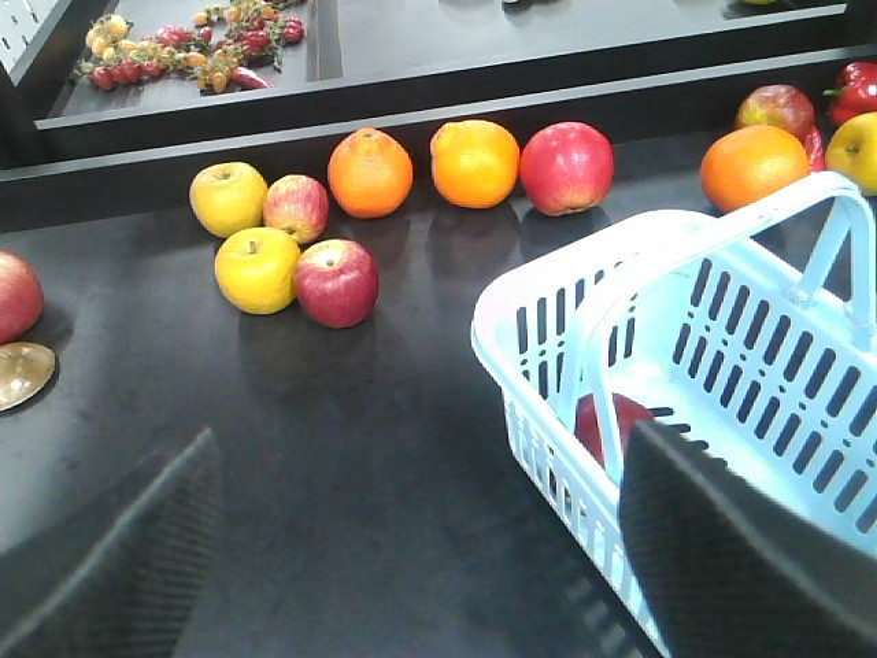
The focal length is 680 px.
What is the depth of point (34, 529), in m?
0.506
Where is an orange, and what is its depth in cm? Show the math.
Position in the image: (476, 154)
Opposite edges: (475, 119), (475, 207)
Apparent span = 207 − 119 = 88 px
Actual span ≈ 8.8 cm
Distance from the camera = focal length × actual span / apparent span = 680 × 8.8 / 88 = 68.0 cm
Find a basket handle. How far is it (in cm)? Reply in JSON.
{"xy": [851, 215], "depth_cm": 34.2}
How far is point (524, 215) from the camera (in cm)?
72.0
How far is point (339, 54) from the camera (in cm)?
102.3
